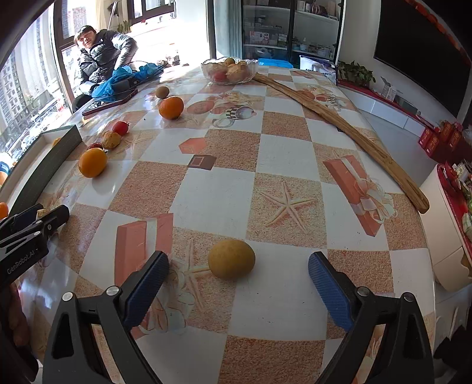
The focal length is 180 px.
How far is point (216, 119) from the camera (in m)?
0.220
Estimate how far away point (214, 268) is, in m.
0.101
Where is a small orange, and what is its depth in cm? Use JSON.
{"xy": [171, 107], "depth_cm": 20.7}
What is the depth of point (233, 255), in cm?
9.9
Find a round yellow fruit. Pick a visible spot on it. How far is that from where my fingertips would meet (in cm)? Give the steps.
Where the fingertips would meet: pixel (239, 252), depth ~ 12.9 cm
Round yellow fruit: pixel (232, 259), depth ~ 9.8 cm
Ahead = object depth - fingertip depth = 9.8 - 12.9 = -3.1 cm
Right of the fingertips ~ -0.4 cm
Down from the fingertips ~ -0.5 cm
Straight-line distance = sqrt(ahead**2 + right**2 + down**2) = sqrt((-3.1)**2 + (-0.4)**2 + (-0.5)**2) = 3.2 cm
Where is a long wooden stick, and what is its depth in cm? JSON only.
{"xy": [377, 154], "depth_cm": 16.8}
